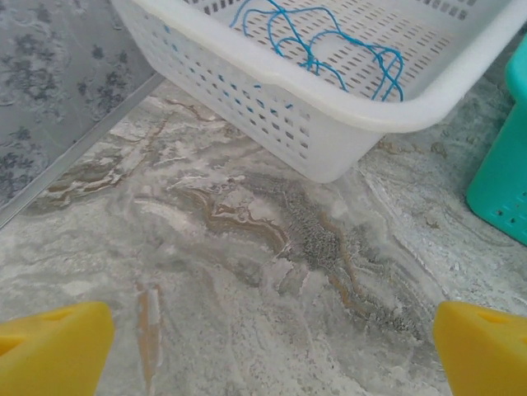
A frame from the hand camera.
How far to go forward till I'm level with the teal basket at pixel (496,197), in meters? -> 0.113 meters
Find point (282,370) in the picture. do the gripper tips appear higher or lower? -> Higher
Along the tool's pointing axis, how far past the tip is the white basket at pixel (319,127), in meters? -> 0.090 meters
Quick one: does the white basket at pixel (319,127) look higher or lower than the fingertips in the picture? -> Higher
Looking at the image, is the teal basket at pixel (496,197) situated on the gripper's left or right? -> Right
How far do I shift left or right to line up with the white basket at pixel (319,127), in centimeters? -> Right 2.3 centimeters
